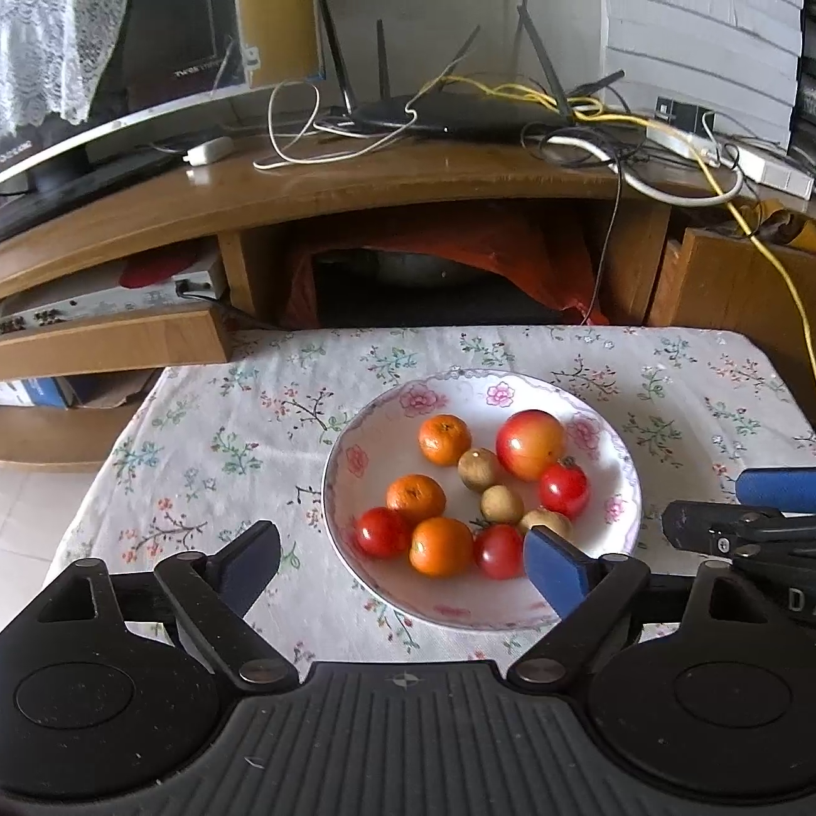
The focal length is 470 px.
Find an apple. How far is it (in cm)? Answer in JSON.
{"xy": [530, 435], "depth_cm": 25.6}
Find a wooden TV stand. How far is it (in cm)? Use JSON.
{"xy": [344, 188], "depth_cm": 31.1}
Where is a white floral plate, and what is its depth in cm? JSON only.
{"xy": [614, 452], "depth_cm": 25.9}
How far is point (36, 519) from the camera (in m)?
0.56
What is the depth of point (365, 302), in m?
0.46
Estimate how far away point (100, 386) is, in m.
0.57
